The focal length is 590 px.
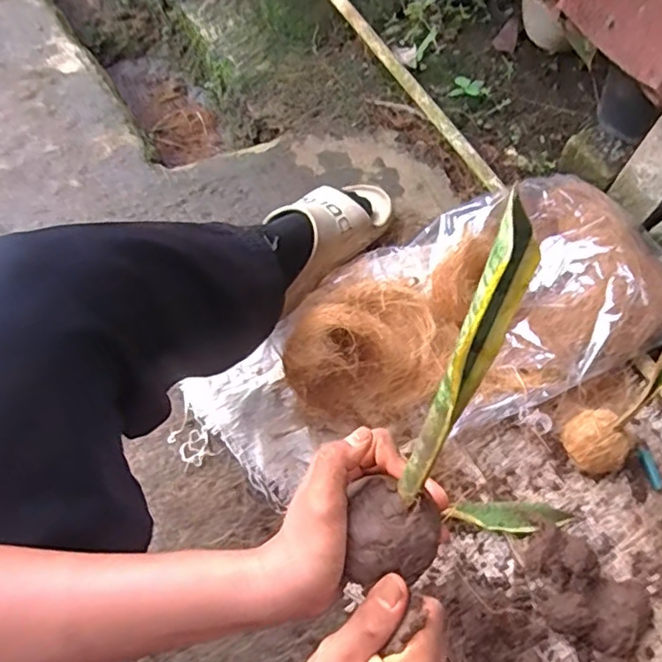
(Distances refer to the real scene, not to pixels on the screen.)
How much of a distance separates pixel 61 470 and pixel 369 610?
0.291 metres

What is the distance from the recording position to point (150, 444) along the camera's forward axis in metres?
0.734

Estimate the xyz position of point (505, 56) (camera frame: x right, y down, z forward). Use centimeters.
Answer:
(32.6, -51.5, 108.5)

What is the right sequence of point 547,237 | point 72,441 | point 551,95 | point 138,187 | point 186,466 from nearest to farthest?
point 72,441 → point 186,466 → point 547,237 → point 138,187 → point 551,95

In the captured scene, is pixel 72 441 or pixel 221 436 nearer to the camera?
pixel 72 441

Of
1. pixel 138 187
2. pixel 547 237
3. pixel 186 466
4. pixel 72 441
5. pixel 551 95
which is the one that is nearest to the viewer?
pixel 72 441

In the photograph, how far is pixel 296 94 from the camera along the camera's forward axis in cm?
102.2

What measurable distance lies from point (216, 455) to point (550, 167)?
2.304ft

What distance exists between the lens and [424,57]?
104.8 centimetres

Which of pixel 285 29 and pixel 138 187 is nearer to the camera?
pixel 138 187

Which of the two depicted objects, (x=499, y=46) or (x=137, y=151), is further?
(x=499, y=46)

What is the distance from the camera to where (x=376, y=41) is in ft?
3.260

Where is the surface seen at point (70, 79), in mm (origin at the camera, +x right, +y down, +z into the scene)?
(-434, -420, 987)

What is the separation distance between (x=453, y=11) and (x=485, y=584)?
1000 millimetres

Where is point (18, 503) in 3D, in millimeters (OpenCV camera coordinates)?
(-247, 136, 476)

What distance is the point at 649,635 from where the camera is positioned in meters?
0.660

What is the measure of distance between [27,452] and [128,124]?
0.669 m

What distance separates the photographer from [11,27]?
1.027 meters

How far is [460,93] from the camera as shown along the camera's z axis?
1.027 m

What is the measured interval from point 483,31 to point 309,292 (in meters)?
0.700

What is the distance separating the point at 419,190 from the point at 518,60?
38.0cm

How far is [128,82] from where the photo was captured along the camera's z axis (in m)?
1.219

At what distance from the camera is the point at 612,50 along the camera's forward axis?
71.1 cm
